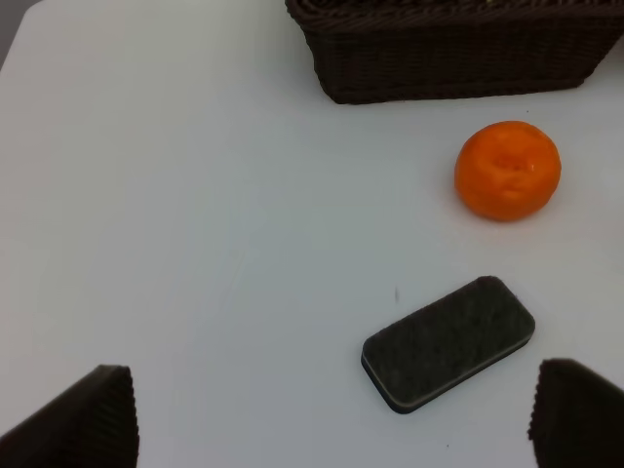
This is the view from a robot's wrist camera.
If you measured straight from the dark basket at (x=448, y=58) to the eraser at (x=448, y=341) with a ruler, what would you get in cm?
23 centimetres

Of the two, the dark basket at (x=448, y=58) and the eraser at (x=448, y=341), which one is farther back?
the dark basket

what depth is the point at (x=241, y=199) at
Give it in cm.
46 centimetres

Distance from camera to the point at (x=296, y=57) minus distance to the orange at (x=507, y=171): what is it in cm?
14 centimetres

how far between the point at (x=451, y=141) and the orange at (x=507, y=171)
Give it in cm.
9 centimetres

Find the distance between the point at (x=236, y=446) and the camera. Give it in cm.
36 centimetres

How far off is the point at (x=528, y=67) from whoever took this picture in cm?
50 centimetres

how far away is the point at (x=120, y=238) from the camera in this shot
Give it in cm.
44 centimetres

